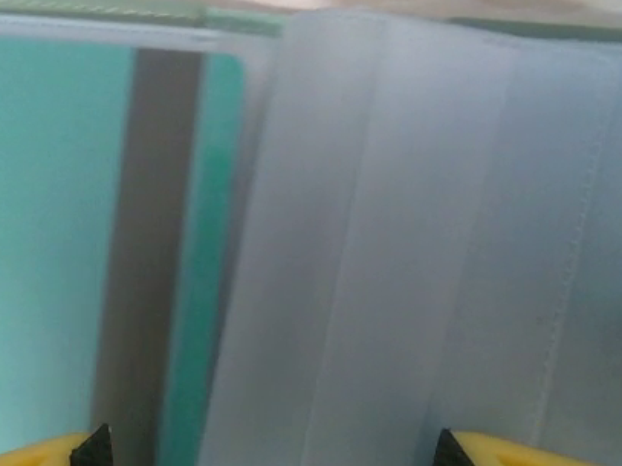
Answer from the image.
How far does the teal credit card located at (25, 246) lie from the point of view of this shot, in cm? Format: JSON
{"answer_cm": 10.5}
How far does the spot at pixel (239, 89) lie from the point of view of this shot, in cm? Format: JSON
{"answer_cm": 10.1}
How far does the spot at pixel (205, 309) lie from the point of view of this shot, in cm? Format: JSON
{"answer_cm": 10.0}
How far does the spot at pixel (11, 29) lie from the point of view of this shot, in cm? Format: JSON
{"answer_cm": 10.7}
